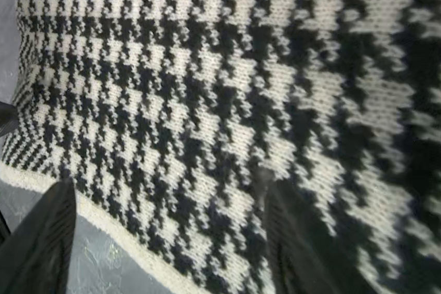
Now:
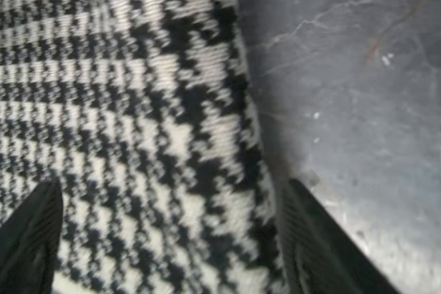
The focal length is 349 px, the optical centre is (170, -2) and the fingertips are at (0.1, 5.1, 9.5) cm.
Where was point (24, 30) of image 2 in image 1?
out of view
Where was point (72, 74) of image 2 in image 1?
[216, 12]
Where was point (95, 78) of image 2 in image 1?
[263, 18]
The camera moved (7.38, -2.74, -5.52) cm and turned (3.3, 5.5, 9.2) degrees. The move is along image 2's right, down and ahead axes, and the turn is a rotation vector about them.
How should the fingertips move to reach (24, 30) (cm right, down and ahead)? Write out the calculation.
In image 1: out of view, so can't triangulate
Depth ≈ 26.9 cm
Right of the camera ≈ -11.3 cm
Down from the camera ≈ 2.3 cm
From the fingertips = (right, down, depth) - fingertips = (-11.3, 2.3, 26.9) - (0.1, 5.1, 9.5) = (-11.4, -2.8, 17.4) cm
Between the fingers? no
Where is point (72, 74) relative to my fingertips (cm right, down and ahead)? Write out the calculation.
In image 1: (216, 12)
Lens distortion: small
With the camera's turn undone = (216, 12) rotated by (-3.3, -5.5, -9.2) degrees = (186, 27)
Shift in x = 186 - 72 = 114 px
Pixels from centre = 186 - 170 = 16 px
Depth = (focal length · move right - pixels from centre · move ahead) / shift = (349 · 7.38 - 16 · (-5.52)) / 114 = (2575.62 - (-88.32)) / 114 = 2663.94 / 114 = 23.4 cm
Right of the camera ≈ -6.6 cm
Down from the camera ≈ 4.7 cm
From the fingertips = (right, down, depth) - fingertips = (-6.6, 4.7, 23.4) - (0.1, 5.1, 9.5) = (-6.7, -0.4, 13.9) cm
Between the fingers? no
